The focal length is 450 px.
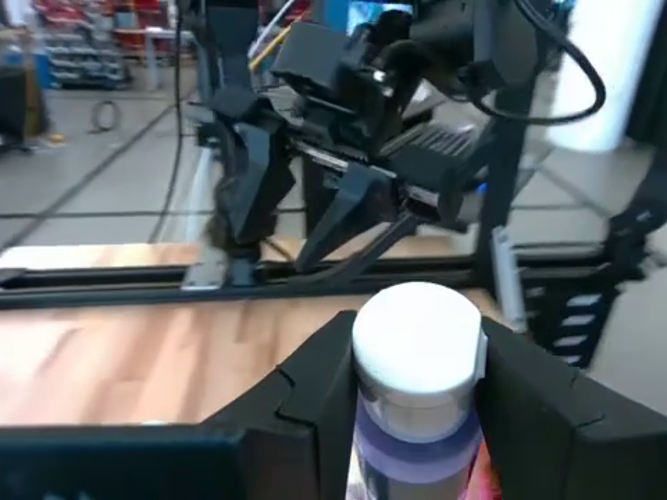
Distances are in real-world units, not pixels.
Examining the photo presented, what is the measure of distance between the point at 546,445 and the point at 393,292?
0.141ft

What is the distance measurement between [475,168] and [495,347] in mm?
549

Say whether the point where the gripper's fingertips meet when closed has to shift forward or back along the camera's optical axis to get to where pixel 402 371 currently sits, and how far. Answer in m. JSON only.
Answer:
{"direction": "back", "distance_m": 0.025}

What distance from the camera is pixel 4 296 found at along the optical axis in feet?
2.12

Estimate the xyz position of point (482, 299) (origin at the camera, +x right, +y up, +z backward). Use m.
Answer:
(0.225, -0.074, -0.659)

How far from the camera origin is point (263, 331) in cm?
60.3

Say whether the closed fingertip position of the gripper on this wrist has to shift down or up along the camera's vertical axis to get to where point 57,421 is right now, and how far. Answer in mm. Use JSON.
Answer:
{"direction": "down", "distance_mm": 156}

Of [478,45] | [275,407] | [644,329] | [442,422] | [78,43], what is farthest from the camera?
[78,43]

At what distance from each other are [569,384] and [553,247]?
0.79 meters

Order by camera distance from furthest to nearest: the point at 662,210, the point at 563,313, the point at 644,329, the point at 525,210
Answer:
the point at 525,210 → the point at 644,329 → the point at 563,313 → the point at 662,210

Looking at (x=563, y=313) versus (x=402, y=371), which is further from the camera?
(x=563, y=313)

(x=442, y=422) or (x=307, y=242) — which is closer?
(x=442, y=422)

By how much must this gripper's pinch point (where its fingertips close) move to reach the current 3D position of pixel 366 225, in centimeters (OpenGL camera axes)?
(0.3, 3.7, -20.1)

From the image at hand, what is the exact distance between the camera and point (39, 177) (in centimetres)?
342.3

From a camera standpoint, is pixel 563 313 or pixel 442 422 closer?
pixel 442 422

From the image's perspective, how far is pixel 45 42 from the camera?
5.08 meters

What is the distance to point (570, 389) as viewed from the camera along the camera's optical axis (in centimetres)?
6.5

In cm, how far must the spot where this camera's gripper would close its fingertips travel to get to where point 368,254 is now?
53.6

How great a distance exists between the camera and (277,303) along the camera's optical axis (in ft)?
2.15

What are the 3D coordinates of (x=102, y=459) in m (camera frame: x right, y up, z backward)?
(-0.018, -0.017, -0.037)

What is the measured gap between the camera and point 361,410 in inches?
3.81

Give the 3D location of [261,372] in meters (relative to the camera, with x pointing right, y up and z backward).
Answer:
(-0.083, -0.145, -0.537)

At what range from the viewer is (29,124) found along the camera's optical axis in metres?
3.98

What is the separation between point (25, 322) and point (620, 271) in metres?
0.87

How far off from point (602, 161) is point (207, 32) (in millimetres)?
4351

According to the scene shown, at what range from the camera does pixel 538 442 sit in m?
0.07

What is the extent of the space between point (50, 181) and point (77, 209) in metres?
0.59
